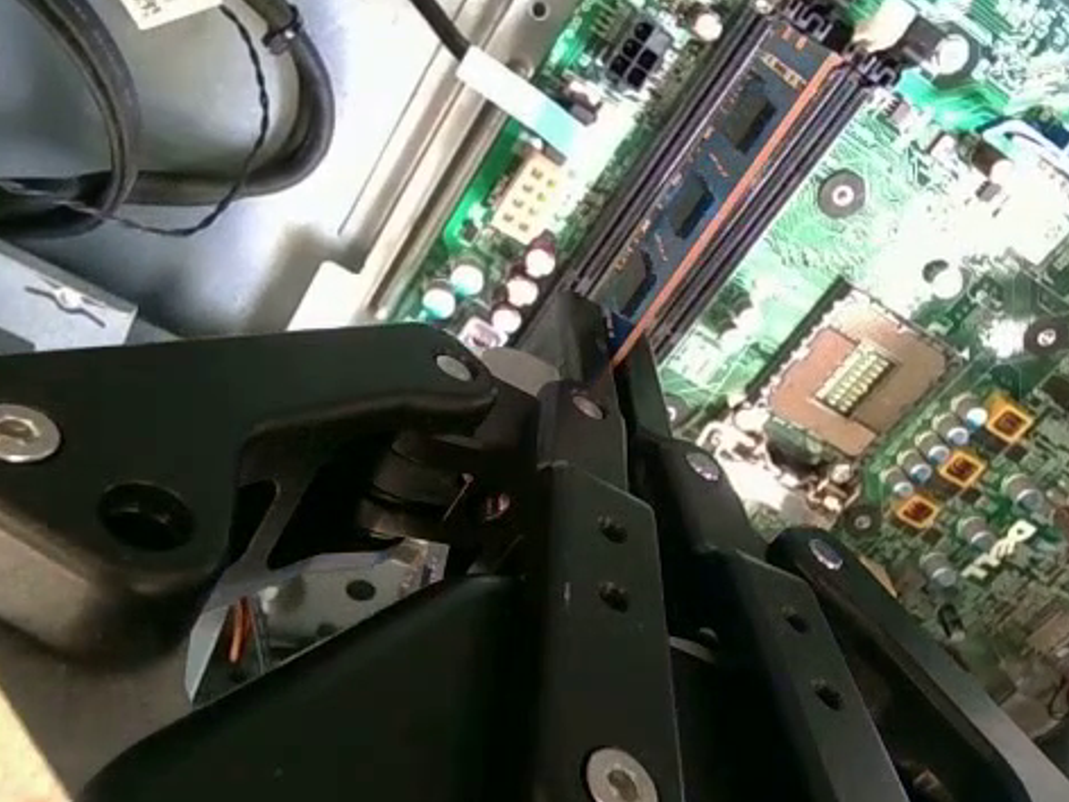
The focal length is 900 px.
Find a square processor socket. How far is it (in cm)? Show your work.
Pixel: (864, 365)
Edges: (814, 436), (901, 320)
Size in the image = sqrt((901 - 814)**2 + (436 - 320)**2) = 145 px
Real size ~ 4.0 cm
Depth = focal length * real size / size in the image = 900 * 4.0 / 145 = 24.8 cm
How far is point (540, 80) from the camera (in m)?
0.211
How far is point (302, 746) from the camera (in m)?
0.062
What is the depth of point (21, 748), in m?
0.059
